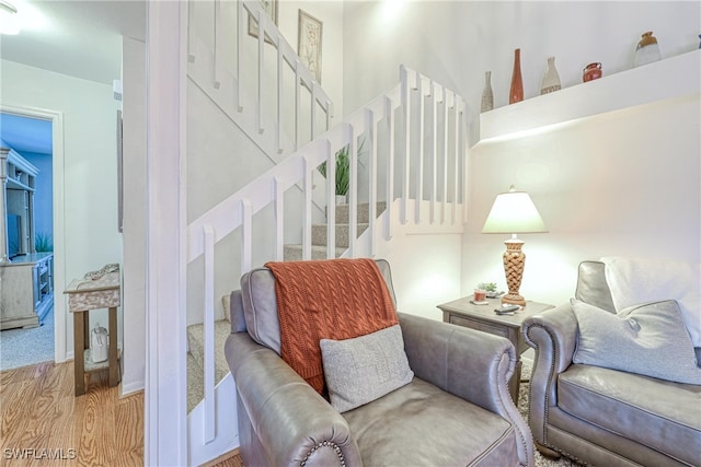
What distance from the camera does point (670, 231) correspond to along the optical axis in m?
1.67

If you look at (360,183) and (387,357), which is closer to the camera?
(387,357)

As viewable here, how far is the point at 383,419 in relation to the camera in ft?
3.12

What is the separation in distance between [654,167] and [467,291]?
1396 millimetres

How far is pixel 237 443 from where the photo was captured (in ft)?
4.83

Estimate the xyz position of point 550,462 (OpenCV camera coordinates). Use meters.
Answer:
(0.86, 0.98, 1.33)

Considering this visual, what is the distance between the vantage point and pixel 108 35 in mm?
2033

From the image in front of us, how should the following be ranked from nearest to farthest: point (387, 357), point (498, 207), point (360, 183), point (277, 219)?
point (387, 357) < point (277, 219) < point (498, 207) < point (360, 183)

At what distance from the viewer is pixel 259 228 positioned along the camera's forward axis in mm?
2432

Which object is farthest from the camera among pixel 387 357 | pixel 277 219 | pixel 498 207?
pixel 498 207

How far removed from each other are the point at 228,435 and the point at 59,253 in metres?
2.17

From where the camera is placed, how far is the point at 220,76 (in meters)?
2.28

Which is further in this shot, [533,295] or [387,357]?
[533,295]

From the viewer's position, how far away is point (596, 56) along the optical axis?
1.90 metres

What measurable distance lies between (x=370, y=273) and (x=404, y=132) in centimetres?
110

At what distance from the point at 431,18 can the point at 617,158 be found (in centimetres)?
200

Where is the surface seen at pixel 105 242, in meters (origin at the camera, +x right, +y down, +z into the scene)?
(-2.10, 0.08, 2.67)

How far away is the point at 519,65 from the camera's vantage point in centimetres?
217

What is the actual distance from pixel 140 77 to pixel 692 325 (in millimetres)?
3248

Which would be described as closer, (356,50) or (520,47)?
(520,47)

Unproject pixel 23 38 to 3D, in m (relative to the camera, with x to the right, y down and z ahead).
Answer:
(-2.17, -1.29, 2.06)

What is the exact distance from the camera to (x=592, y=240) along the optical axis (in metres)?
1.94

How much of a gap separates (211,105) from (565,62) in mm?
2433
